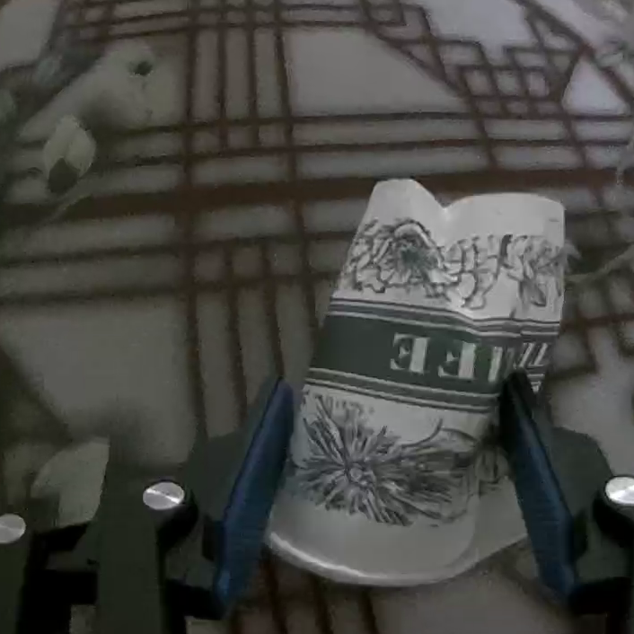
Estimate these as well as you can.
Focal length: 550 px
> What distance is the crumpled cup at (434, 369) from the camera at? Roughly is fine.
Roughly 10 centimeters from the viewpoint.
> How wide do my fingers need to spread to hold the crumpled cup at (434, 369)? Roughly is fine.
4 centimeters
